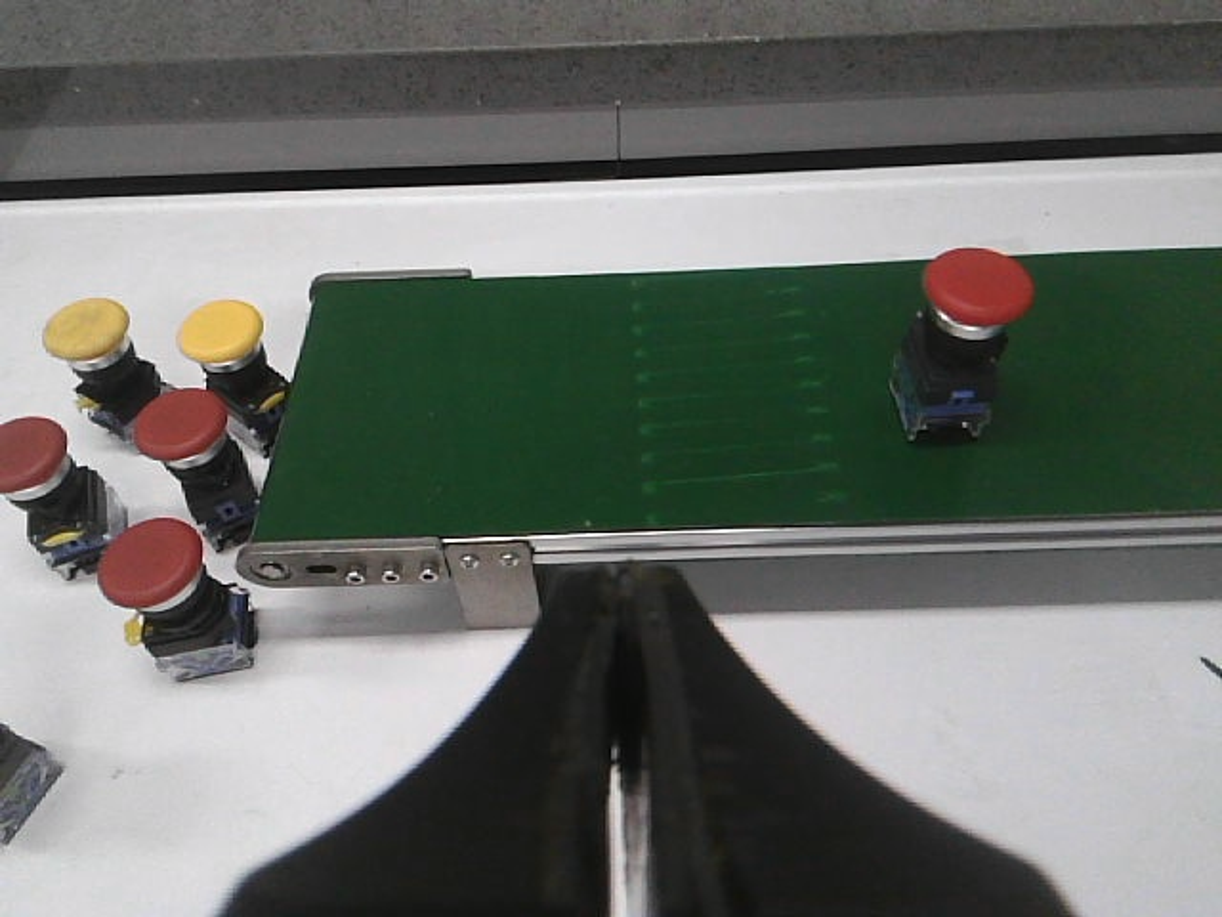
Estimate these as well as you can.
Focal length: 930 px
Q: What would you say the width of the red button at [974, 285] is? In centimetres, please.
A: 3.8
